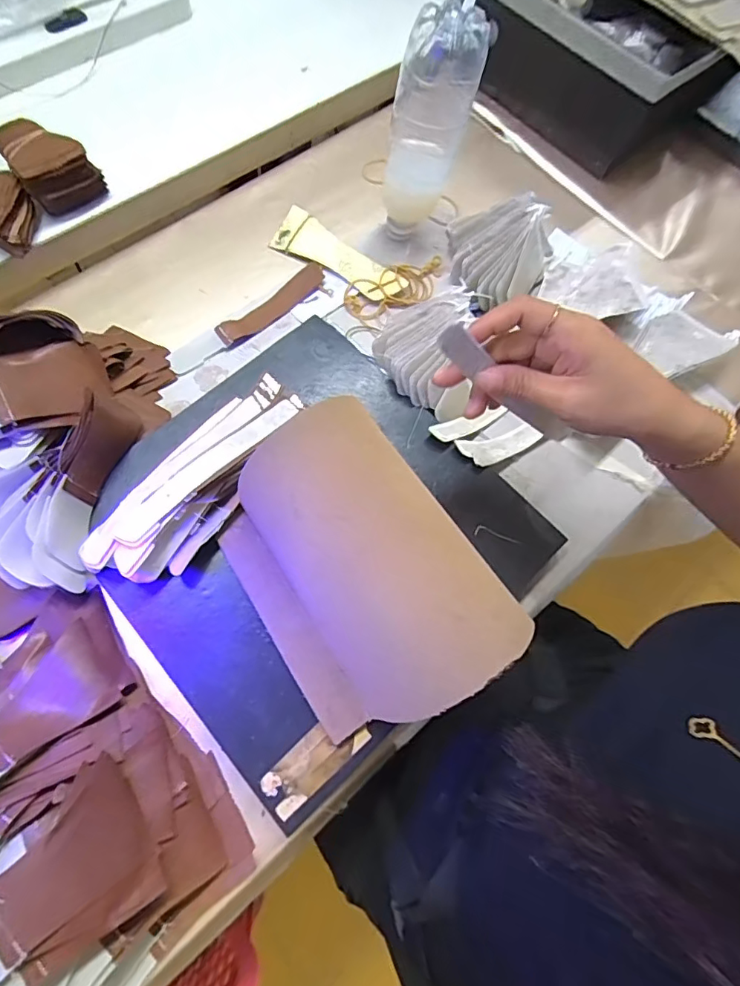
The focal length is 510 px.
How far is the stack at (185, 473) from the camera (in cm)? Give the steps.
Opposite edges: (283, 387), (96, 574)
Physical span ≈ 21.1 cm
Span in pixels = √((283 - 96)² + (574 - 387)²) = 264 px
Distance = focal length · physical span / span in pixels = 510 · 21.1 / 264 = 40.8 cm
